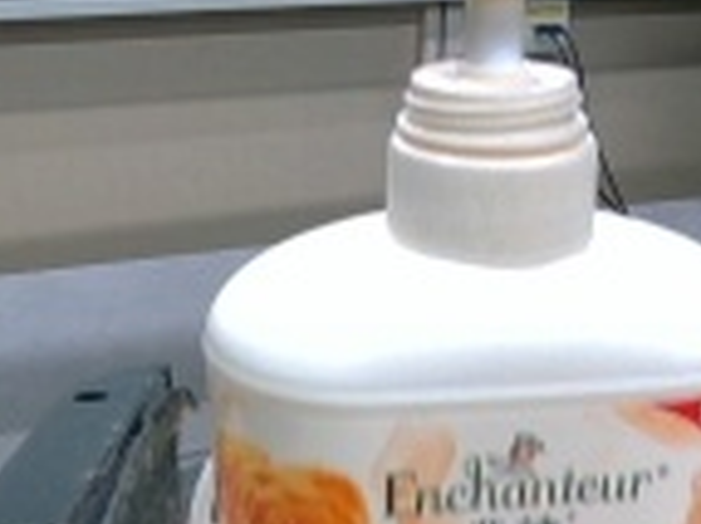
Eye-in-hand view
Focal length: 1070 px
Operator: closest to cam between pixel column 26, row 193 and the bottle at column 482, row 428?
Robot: bottle at column 482, row 428
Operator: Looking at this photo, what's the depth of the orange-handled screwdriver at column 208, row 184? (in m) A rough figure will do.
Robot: no orange-handled screwdriver visible
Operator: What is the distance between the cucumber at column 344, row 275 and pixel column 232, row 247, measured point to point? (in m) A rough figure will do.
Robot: cucumber not found
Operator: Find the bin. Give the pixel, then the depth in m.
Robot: not visible
